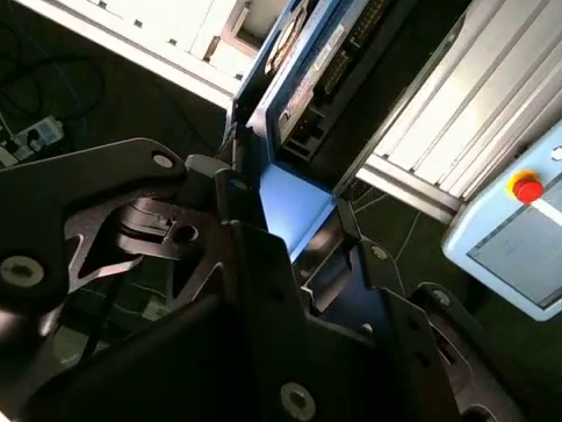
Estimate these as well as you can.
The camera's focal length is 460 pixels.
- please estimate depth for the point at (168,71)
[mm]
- 496 mm
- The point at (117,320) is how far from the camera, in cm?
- 172.6 cm
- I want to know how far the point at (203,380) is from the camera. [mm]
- 69 mm
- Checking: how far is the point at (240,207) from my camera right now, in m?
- 0.107 m
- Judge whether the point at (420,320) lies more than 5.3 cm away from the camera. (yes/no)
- yes
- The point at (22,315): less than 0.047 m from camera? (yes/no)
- no
